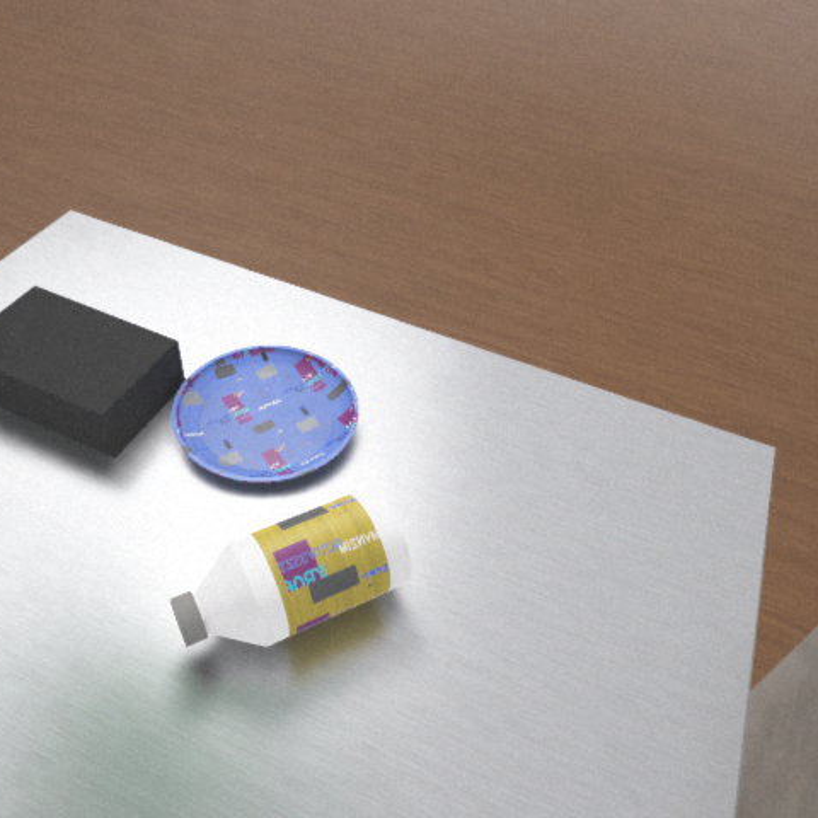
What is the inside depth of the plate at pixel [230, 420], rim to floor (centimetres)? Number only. 1.2
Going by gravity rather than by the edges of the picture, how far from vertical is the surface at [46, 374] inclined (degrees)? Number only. 90
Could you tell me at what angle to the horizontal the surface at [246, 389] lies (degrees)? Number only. 0
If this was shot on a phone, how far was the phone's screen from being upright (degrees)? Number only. 47
